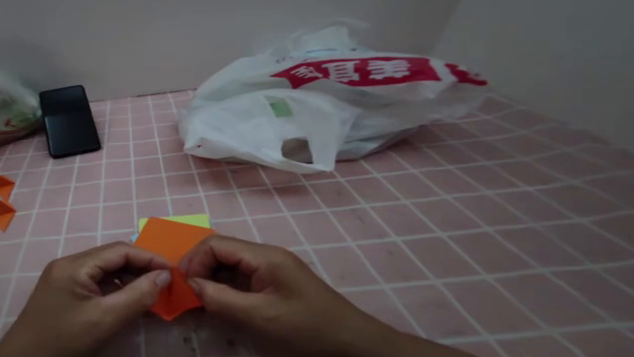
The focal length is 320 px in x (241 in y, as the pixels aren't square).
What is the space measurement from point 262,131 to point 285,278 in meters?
0.184

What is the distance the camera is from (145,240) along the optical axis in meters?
0.280

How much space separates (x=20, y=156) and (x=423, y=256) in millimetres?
507

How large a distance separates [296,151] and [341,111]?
0.257 ft

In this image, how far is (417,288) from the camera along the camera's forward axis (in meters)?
0.337

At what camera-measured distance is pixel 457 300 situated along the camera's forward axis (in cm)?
33.9

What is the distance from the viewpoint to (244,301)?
206 mm

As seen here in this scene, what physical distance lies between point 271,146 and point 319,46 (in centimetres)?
31.9

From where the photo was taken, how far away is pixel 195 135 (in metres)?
0.302

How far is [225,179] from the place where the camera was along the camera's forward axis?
388 millimetres

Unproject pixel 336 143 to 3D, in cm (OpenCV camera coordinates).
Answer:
(1.8, -4.5, 35.5)

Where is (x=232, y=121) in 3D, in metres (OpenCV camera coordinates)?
(-0.073, -0.074, 0.321)

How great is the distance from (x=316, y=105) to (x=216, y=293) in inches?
10.09

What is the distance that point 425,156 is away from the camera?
480 mm

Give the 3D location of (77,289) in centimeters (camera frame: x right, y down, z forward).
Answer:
(-13.0, 9.3, 15.9)

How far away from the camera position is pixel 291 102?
1.179ft

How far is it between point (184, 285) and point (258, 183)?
200mm

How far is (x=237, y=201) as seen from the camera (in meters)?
0.364
